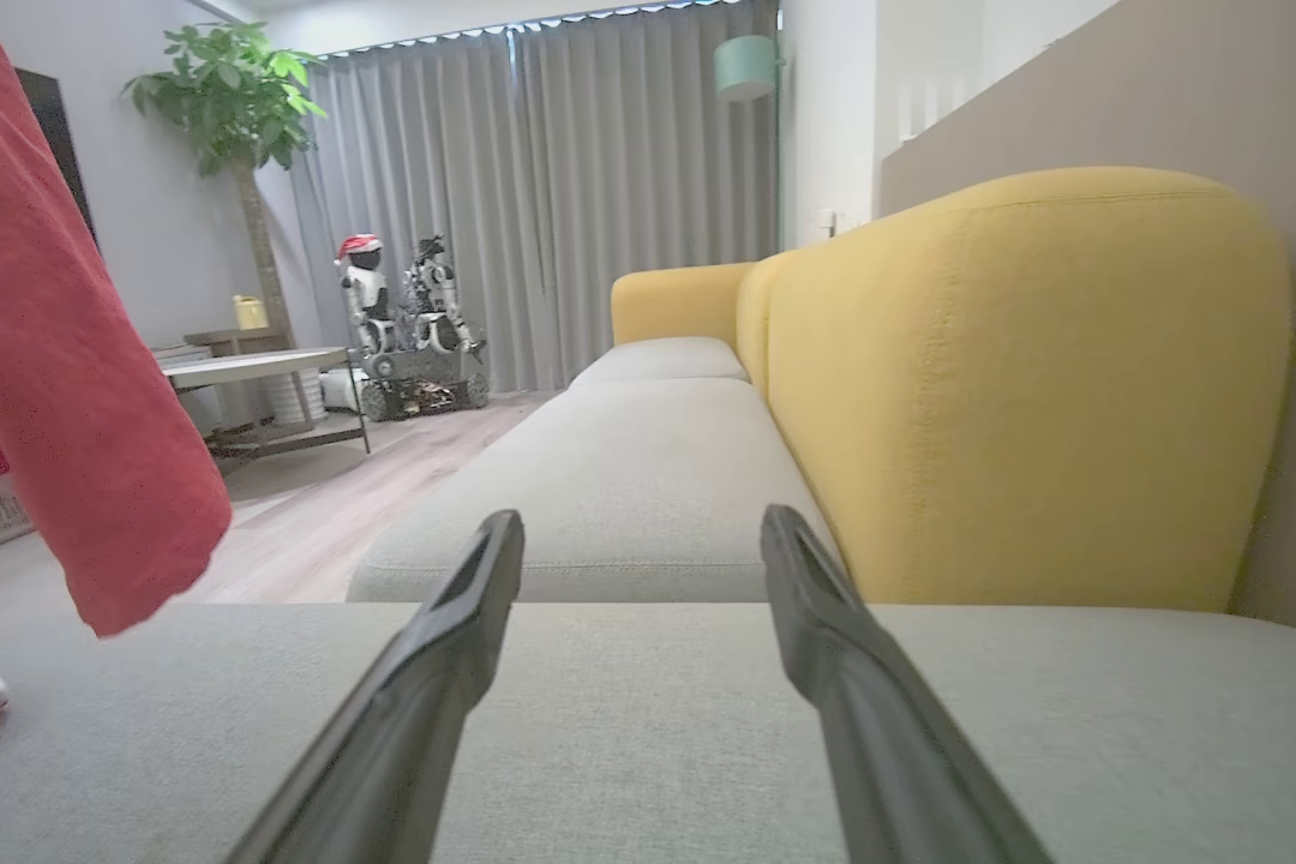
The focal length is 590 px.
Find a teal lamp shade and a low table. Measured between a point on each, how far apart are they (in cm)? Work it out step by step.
Teal lamp shade: pixel (747, 67), depth ≈ 274.2 cm
Low table: pixel (250, 363), depth ≈ 194.7 cm
Offset in the image plane ≈ 237.4 cm
Depth offset = 274.2 - 194.7 = 79.5 cm
Total distance = sqrt(offset in the image plane^2 + depth offset^2) = sqrt(237.4^2 + 79.5^2) = 250.4 cm
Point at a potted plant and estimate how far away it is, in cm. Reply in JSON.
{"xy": [225, 95], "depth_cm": 265.7}
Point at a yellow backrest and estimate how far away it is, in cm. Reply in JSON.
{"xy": [1017, 384], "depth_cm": 46.1}
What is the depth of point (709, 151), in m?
3.35
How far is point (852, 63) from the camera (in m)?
1.76
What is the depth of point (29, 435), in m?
0.22
